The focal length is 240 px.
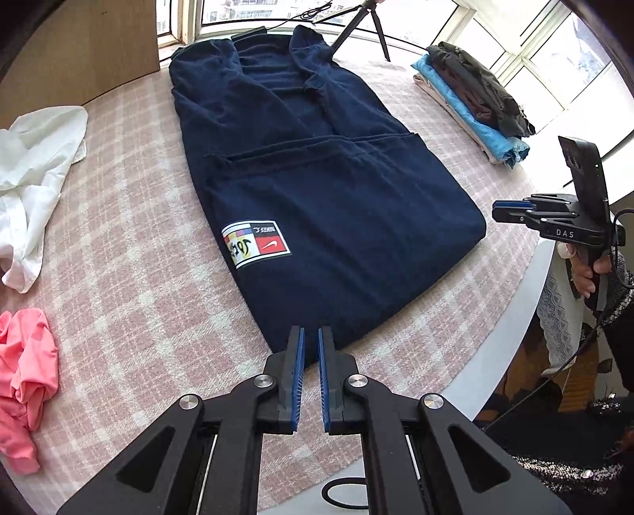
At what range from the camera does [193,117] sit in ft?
0.688

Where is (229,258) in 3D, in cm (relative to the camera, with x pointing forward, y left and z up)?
(17.9, 6.4, 0.7)

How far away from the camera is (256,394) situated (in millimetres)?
68

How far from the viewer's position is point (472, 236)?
0.804ft

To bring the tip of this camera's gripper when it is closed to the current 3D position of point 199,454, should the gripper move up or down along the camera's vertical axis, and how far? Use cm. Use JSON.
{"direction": "down", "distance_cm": 2.0}

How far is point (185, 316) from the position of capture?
0.164 m

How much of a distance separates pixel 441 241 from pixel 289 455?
248mm

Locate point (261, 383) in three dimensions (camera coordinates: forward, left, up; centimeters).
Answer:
(7.4, 1.7, -3.9)

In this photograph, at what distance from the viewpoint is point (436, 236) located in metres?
0.232

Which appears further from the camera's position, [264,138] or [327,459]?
[264,138]

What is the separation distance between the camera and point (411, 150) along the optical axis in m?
0.267

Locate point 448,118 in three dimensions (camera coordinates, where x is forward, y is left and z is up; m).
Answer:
(0.394, -0.292, 0.324)

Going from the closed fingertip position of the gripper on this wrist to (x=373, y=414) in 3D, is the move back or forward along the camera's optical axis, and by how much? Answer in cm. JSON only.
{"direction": "back", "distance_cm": 7.1}

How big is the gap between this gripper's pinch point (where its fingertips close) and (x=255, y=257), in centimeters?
7.0

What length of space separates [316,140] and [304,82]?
0.151 metres

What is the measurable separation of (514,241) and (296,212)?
388mm

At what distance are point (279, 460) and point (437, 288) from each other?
22.0cm

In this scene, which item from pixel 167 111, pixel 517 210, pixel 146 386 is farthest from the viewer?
pixel 167 111

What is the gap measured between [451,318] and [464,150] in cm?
33.8

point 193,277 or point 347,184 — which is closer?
point 193,277

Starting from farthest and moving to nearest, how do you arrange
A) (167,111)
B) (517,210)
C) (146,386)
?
(167,111) → (517,210) → (146,386)

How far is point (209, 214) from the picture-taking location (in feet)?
0.612

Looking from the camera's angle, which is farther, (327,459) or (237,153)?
(237,153)

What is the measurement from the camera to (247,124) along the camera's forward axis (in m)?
0.223

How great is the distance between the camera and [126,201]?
175 millimetres

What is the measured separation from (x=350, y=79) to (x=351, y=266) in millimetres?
324

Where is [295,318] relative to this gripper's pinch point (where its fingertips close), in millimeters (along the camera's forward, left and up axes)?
(39, 12, -1)
